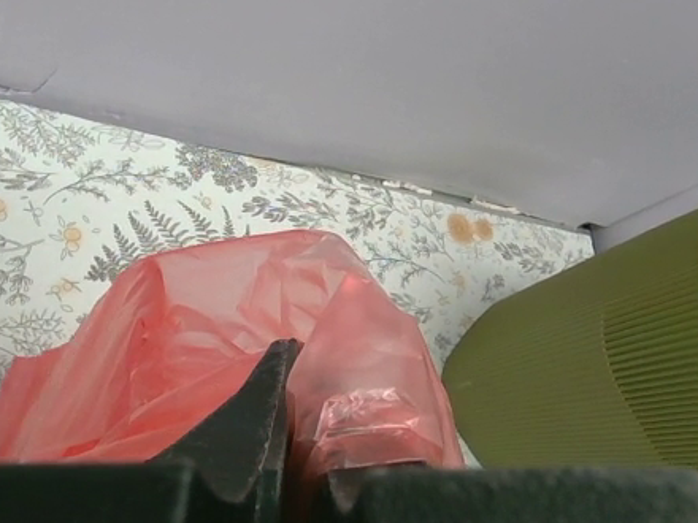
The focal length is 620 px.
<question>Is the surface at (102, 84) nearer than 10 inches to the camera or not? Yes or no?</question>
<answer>No.</answer>
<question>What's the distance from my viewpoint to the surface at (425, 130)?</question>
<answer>Approximately 25 inches.</answer>
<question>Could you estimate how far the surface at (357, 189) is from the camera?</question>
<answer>Approximately 26 inches.</answer>
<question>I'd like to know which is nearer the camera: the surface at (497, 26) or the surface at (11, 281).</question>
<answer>The surface at (11, 281).</answer>
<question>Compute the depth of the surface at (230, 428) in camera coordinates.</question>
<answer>Approximately 4 inches.</answer>
